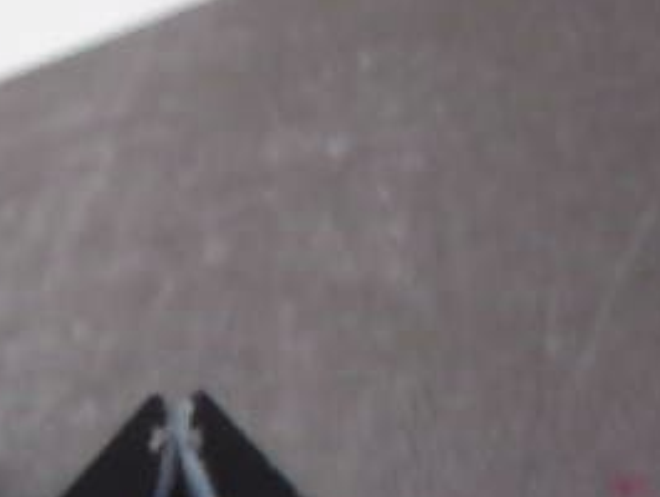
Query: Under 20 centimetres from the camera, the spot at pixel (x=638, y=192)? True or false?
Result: false
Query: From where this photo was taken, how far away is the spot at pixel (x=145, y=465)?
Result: approx. 10.8 centimetres
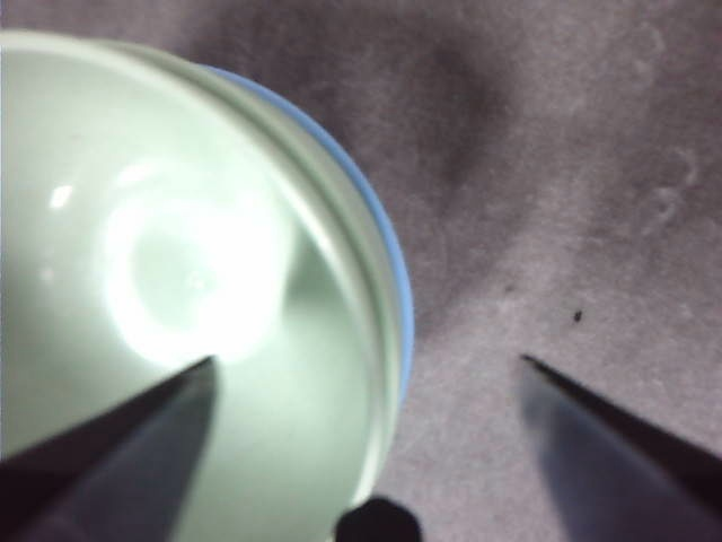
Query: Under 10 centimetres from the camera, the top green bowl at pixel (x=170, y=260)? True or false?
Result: false
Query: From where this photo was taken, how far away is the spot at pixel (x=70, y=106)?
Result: approx. 13.0 centimetres
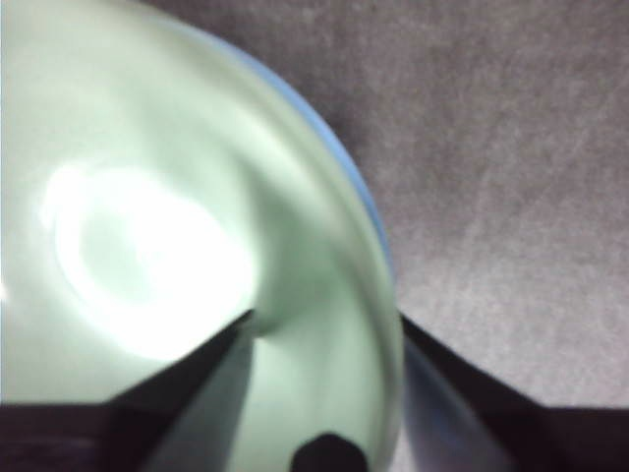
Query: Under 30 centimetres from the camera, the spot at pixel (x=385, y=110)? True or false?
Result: true
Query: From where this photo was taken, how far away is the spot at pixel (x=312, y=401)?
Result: approx. 13.5 centimetres
